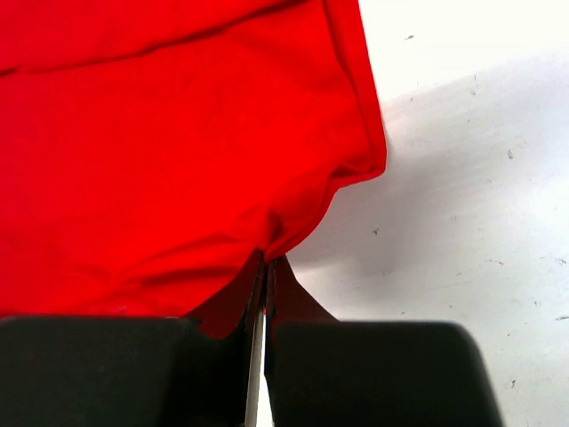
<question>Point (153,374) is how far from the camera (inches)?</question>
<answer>1.2 in</answer>
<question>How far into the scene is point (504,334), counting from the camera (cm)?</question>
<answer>20.4 cm</answer>
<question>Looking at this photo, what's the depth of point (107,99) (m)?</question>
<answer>0.197 m</answer>
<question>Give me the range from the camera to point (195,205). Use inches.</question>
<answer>8.4 in</answer>
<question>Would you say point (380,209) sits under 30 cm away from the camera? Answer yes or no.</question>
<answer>yes</answer>
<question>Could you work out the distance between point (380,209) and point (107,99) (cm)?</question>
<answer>16.6 cm</answer>
